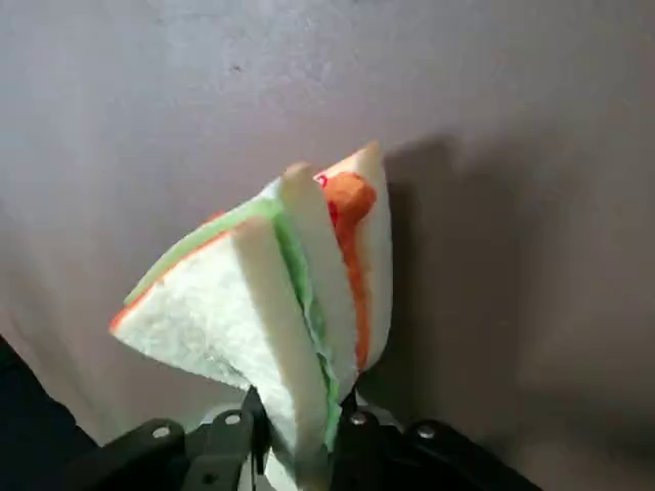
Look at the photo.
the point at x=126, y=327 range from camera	12 centimetres
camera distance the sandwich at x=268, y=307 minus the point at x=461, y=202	-3 centimetres
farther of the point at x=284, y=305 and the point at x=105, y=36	the point at x=105, y=36
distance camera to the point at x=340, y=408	11 centimetres
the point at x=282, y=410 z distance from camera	10 centimetres
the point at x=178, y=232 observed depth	21 centimetres
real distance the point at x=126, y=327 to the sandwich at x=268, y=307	6 centimetres
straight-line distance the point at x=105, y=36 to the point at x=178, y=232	10 centimetres
